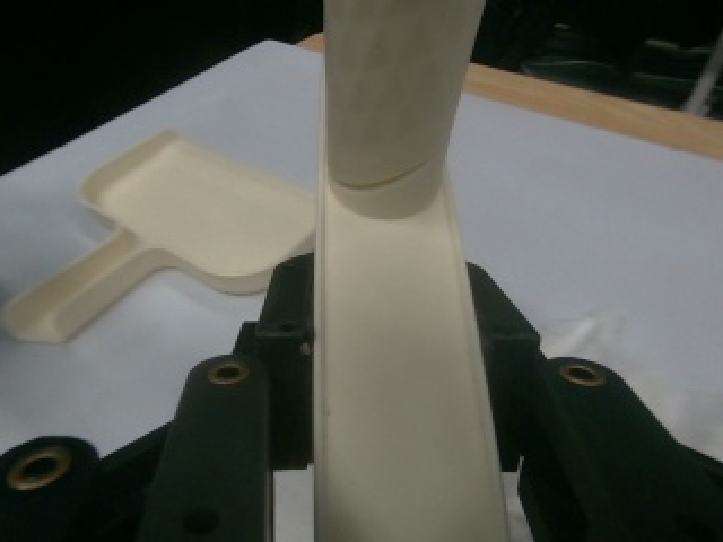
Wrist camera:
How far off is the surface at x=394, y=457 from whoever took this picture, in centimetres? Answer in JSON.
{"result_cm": 6.3}
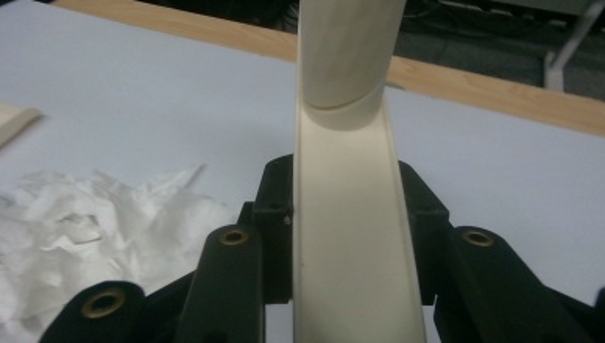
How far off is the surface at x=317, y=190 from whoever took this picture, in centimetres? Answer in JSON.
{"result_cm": 8.4}
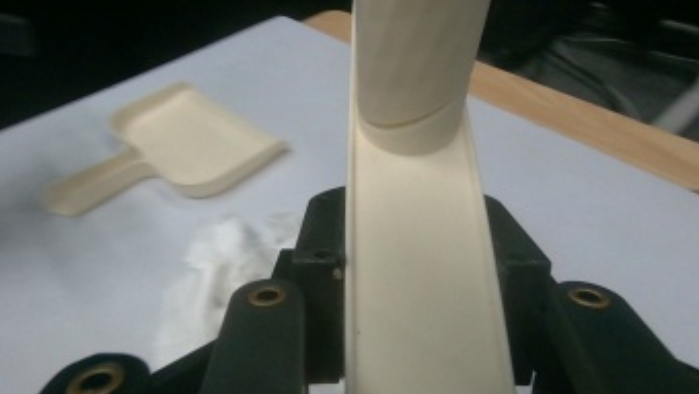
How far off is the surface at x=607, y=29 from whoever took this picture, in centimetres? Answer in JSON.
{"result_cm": 179.7}
